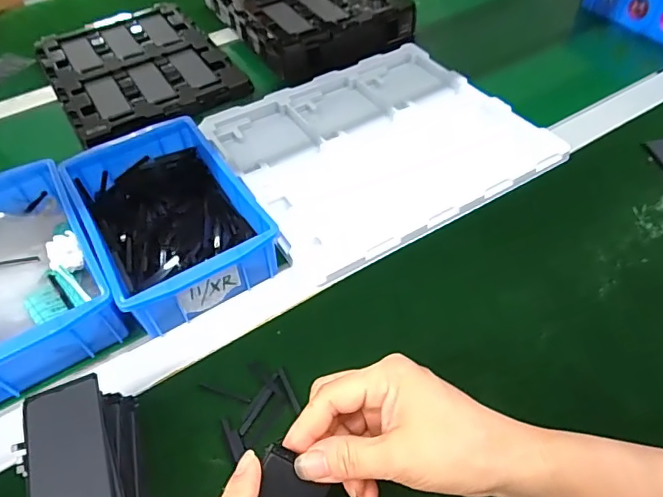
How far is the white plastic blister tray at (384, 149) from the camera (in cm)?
54.7
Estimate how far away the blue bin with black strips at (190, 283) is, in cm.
44.2
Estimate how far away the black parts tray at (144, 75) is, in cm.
66.8
